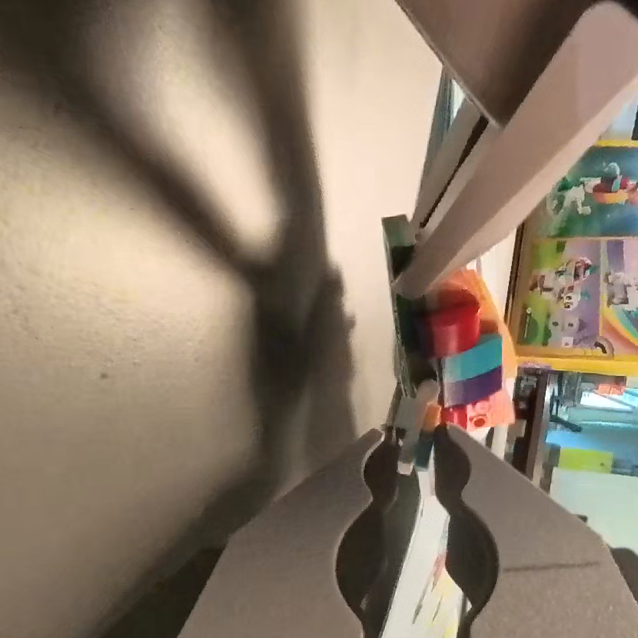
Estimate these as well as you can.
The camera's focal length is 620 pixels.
1. Check if the spot at pixel 206,389 is closer to camera than the spot at pixel 323,172.
1: Yes 2: No
1
2. Between the spot at pixel 13,589 and the spot at pixel 255,46, which is further from where the shot was taken?
1: the spot at pixel 13,589 2: the spot at pixel 255,46
2
3. I'd like the distance from the camera to the spot at pixel 207,394.
1: 11 centimetres 2: 6 centimetres
1
